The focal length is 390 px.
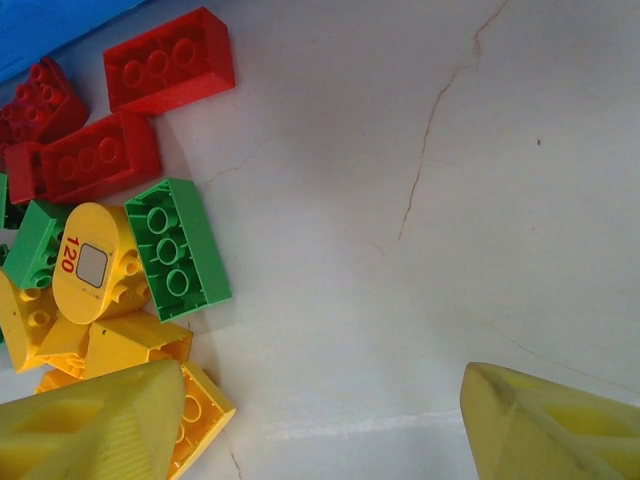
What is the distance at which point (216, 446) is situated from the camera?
208 mm

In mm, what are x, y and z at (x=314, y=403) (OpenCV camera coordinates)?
(-2, 78, 187)

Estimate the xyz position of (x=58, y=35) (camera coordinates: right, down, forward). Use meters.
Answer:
(-0.133, -0.105, 0.199)

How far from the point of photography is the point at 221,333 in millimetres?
204

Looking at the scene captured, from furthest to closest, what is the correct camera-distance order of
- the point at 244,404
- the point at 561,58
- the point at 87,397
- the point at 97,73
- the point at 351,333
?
the point at 97,73 > the point at 244,404 > the point at 351,333 > the point at 561,58 > the point at 87,397

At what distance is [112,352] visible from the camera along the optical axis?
19.0 centimetres

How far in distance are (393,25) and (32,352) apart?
250mm

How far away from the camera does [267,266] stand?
193 mm

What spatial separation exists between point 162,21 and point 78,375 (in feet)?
0.654

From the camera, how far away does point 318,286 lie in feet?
0.602

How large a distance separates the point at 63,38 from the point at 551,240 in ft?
0.824

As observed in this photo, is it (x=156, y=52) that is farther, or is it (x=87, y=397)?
(x=156, y=52)

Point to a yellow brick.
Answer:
(201, 410)

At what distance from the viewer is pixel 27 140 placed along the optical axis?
0.740ft

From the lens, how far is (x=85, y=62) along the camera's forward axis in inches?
9.18

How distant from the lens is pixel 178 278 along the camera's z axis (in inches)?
7.56

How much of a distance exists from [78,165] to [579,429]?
23.5cm

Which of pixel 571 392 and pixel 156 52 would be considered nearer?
pixel 571 392
